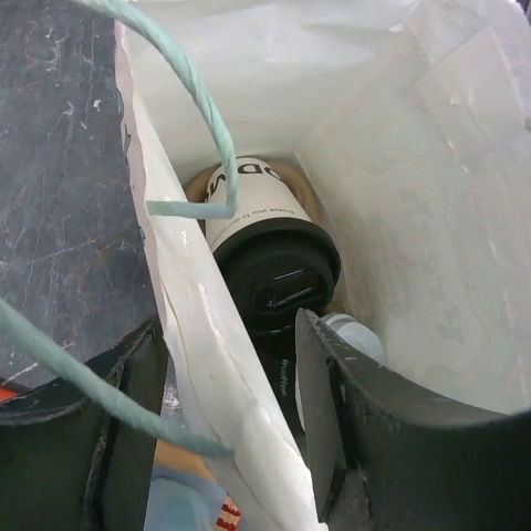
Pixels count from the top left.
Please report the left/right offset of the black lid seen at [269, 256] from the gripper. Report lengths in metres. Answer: right by 0.020 metres
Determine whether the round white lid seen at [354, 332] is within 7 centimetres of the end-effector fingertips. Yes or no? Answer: no
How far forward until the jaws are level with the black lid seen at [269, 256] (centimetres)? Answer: 8.1 centimetres
